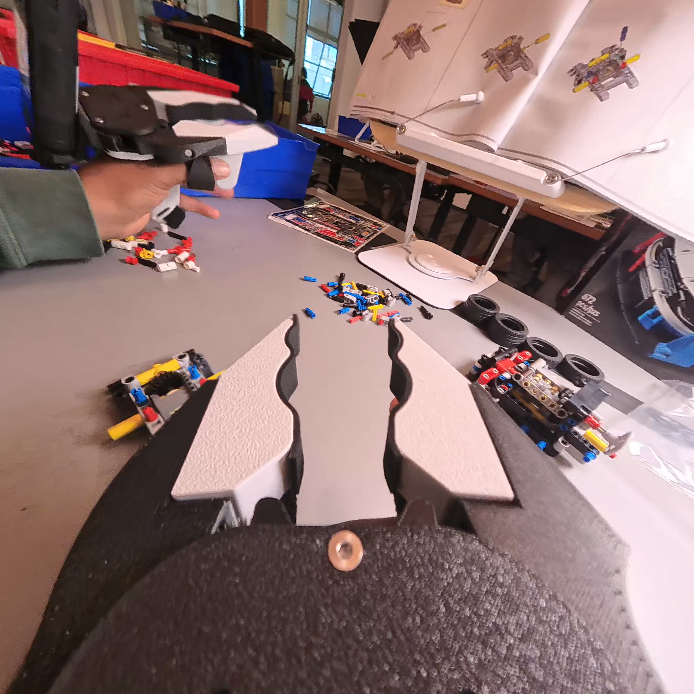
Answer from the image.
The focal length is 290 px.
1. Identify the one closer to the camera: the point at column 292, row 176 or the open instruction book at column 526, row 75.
The open instruction book at column 526, row 75.
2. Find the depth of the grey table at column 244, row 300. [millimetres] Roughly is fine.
302mm.
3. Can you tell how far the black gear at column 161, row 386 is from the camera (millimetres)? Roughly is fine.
188mm.
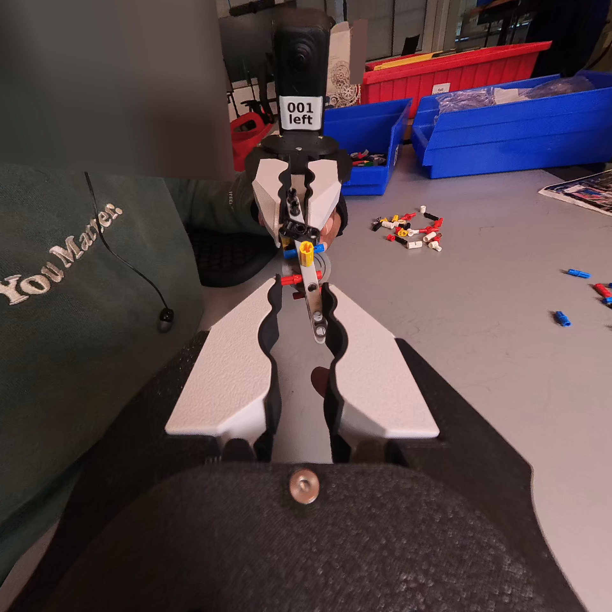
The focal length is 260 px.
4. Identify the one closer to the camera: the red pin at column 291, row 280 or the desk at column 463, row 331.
The red pin.
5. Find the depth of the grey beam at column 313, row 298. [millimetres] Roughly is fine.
135mm.
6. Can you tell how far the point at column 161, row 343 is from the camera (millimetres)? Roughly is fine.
237mm.
